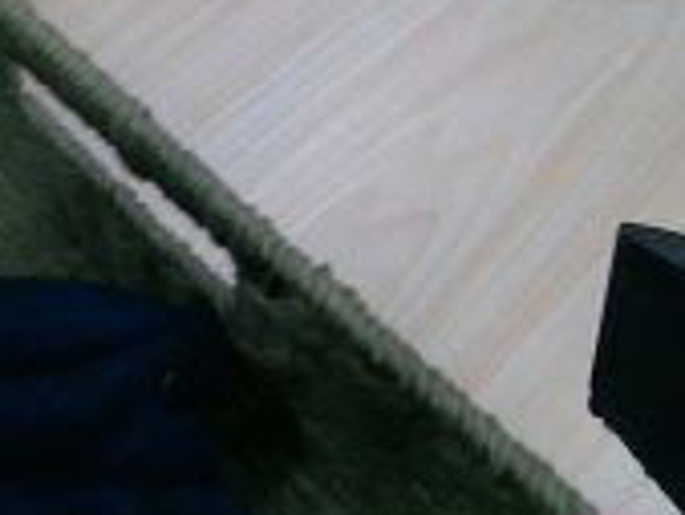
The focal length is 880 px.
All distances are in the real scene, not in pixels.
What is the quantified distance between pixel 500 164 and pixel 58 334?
191mm

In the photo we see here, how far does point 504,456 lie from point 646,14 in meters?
0.26

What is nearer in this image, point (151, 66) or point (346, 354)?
point (346, 354)

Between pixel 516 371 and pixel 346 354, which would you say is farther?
pixel 516 371

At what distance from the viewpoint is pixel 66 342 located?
176 mm

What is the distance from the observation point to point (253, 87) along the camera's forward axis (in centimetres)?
32.2

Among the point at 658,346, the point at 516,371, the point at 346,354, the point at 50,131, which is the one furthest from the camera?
the point at 516,371

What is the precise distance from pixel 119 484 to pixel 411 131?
0.18 m

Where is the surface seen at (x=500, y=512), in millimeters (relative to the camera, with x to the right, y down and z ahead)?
(27, 46, 169)

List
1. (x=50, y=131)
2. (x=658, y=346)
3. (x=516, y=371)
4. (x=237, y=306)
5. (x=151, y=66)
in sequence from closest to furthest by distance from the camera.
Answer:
(x=658, y=346) < (x=237, y=306) < (x=50, y=131) < (x=516, y=371) < (x=151, y=66)

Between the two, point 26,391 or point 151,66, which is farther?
point 151,66

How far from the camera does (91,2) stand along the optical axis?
330mm

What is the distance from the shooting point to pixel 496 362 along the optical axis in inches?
11.44

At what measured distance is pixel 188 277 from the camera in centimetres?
21.4

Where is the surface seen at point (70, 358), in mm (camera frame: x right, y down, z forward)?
(-56, 21, 177)

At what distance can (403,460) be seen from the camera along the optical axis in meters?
0.19

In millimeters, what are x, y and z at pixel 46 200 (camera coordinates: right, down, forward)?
(-94, -18, 270)

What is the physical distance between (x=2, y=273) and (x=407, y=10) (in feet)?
0.60

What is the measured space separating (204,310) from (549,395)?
0.13 meters

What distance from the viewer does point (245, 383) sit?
247 mm

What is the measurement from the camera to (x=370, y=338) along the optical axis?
0.16m

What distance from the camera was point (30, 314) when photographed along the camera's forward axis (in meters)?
0.17

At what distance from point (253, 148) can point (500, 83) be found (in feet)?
0.32
